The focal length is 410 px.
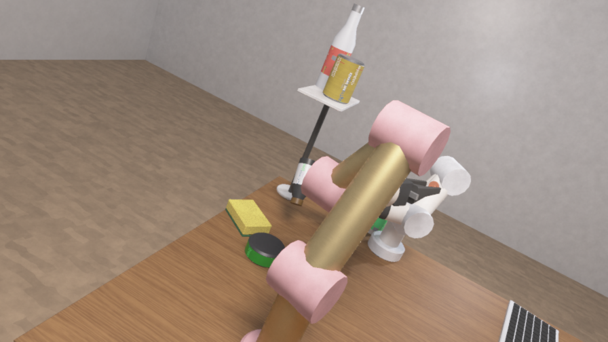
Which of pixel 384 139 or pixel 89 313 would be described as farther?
pixel 89 313

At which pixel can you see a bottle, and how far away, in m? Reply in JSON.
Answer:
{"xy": [341, 44], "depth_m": 1.074}

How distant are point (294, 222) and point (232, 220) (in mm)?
183

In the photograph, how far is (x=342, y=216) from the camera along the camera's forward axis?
554 mm

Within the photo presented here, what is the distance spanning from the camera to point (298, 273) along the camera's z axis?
1.786 ft

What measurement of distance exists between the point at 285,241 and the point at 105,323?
45.3 centimetres

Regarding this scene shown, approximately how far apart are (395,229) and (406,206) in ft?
0.253

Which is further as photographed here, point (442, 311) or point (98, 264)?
point (98, 264)

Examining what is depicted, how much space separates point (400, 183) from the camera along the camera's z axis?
1.855 ft

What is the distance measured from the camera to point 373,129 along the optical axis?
57.4cm

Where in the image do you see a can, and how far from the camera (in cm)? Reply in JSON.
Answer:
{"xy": [263, 248], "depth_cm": 86.6}

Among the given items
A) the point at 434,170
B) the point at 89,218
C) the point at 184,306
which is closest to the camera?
the point at 184,306

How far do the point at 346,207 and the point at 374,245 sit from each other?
56.9 centimetres

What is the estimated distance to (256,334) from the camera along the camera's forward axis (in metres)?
0.653

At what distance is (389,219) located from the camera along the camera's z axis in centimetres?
101.1

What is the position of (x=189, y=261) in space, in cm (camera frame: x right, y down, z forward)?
(-22.2, 17.6, 79.8)

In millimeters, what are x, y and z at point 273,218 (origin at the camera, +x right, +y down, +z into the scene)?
(-79, 123, 1058)

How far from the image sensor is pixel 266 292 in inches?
31.62

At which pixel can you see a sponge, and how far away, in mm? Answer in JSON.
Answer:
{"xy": [247, 217], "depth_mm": 956}

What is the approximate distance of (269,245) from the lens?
88.2 cm
